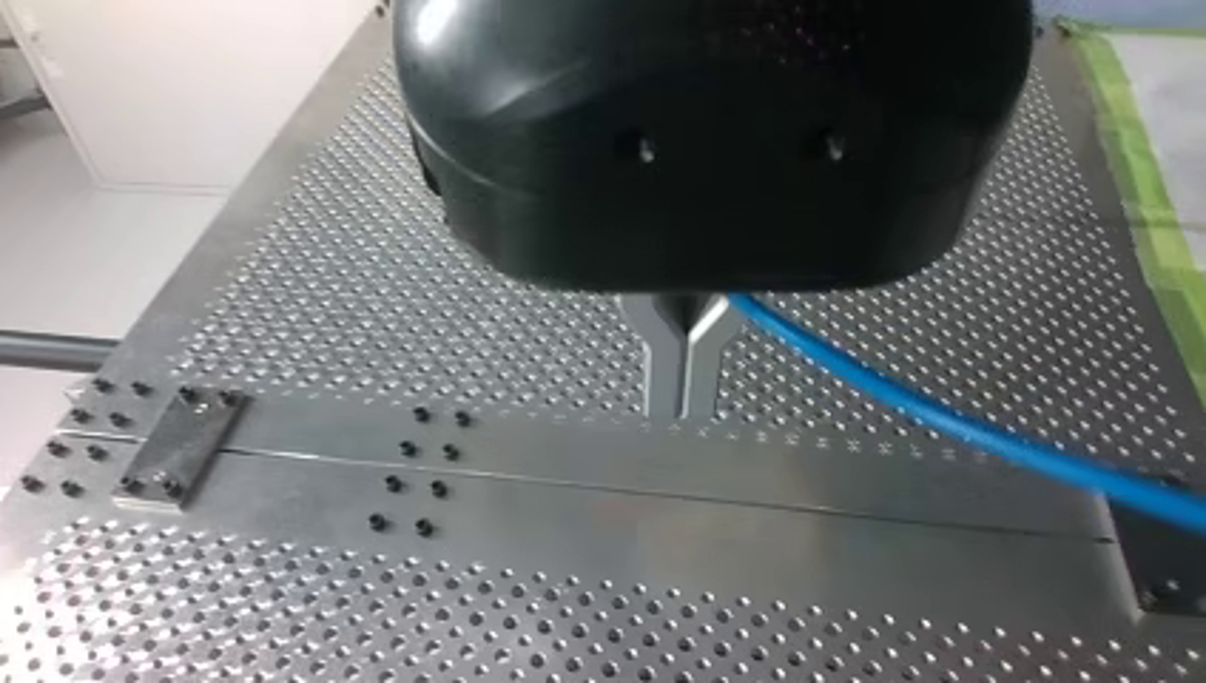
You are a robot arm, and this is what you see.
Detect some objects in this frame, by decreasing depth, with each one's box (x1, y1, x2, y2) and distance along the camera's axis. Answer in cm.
- white cabinet: [0, 0, 373, 194]; 181.8 cm
- flat metal bar: [0, 330, 117, 373]; 70.9 cm
- green tape: [1058, 20, 1206, 404]; 70.6 cm
- flat metal bar: [114, 387, 247, 509]; 57.1 cm
- black metal plate: [1109, 504, 1206, 618]; 50.1 cm

